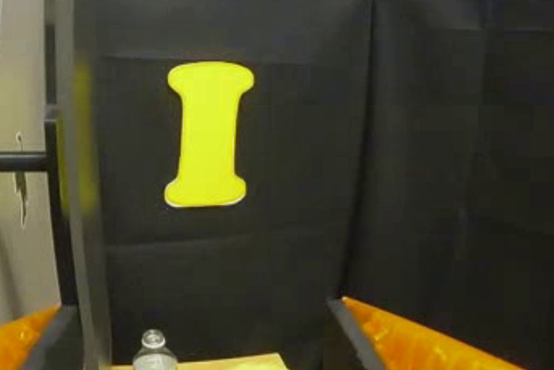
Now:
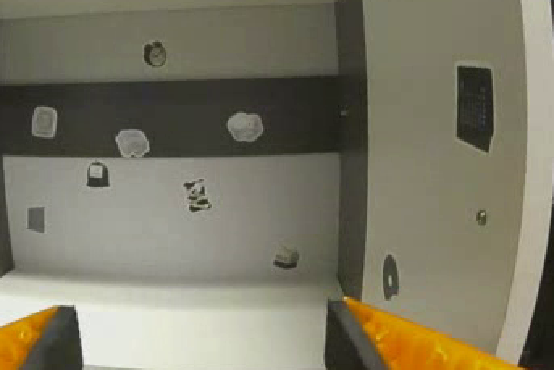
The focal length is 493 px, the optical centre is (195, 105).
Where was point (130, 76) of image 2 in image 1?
out of view
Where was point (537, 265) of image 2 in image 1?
out of view
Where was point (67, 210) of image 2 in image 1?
out of view
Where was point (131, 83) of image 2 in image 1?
out of view
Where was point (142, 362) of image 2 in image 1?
out of view
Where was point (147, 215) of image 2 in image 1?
out of view
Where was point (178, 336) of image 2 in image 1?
out of view
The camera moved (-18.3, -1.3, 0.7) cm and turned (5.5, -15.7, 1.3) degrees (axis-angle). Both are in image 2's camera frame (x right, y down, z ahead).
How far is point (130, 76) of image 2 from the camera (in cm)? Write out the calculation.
Match in image 1: out of view, so can't triangulate
Depth ≈ 67.2 cm
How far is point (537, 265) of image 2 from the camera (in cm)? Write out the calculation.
Match in image 1: out of view, so can't triangulate
Depth ≈ 15.4 cm
